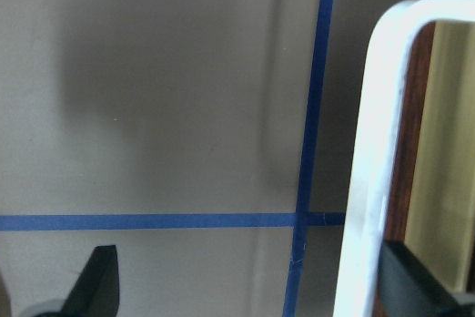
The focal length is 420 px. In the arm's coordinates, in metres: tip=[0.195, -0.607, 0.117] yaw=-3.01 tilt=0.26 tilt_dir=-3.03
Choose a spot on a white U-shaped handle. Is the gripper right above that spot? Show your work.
White U-shaped handle: pixel (399, 25)
Spot straight below the gripper: (184, 168)
Gap right in the picture ~ 0.040 m
Gap up in the picture ~ 0.082 m
Picture right, in the arm's axes = (cos(yaw), sin(yaw)) = (cos(-3.01), sin(-3.01)) = (-0.991, -0.131)
Picture up, in the arm's axes = (-sin(yaw), cos(yaw)) = (0.131, -0.991)
Move = gap right * picture right + gap up * picture up = 0.040 * (-0.991, -0.131) + 0.082 * (0.131, -0.991) = (-0.029, -0.087) m
Goal = tip + move = (0.195, -0.607) + (-0.029, -0.087) = (0.166, -0.694) m
Length of the move = sqrt((-0.029)**2 + (-0.087)**2) = 0.092 m
Lined up (within 0.02 m)? 0.092 >= 0.02, so no
